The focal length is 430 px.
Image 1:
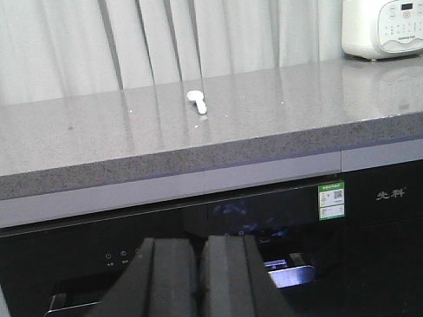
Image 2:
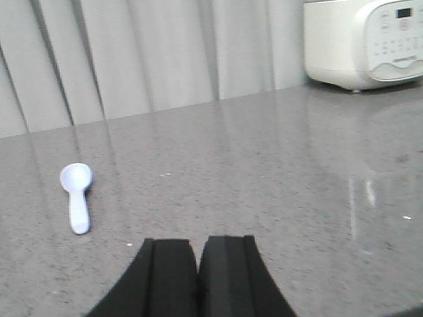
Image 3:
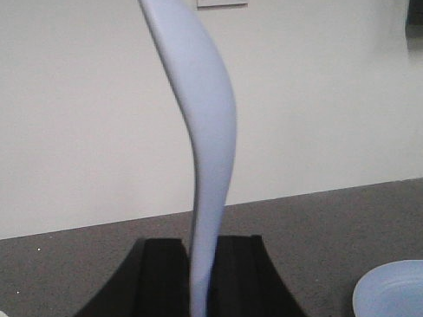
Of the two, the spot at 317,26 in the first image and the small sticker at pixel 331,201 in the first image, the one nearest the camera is the small sticker at pixel 331,201 in the first image.
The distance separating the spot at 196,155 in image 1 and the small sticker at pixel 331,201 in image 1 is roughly twenty-five centimetres.
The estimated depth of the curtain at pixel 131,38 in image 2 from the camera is eighty-one centimetres.
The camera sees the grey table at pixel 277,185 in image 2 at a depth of forty-six centimetres.
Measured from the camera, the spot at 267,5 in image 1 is one hundred twenty-four centimetres away.
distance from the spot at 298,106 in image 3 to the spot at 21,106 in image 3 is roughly forty-seven centimetres
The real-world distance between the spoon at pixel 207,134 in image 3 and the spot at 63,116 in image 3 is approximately sixty-four centimetres.
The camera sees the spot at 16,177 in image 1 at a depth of sixty-six centimetres.
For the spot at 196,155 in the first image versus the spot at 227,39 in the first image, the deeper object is the spot at 227,39 in the first image.
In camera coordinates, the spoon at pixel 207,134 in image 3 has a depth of nine centimetres.
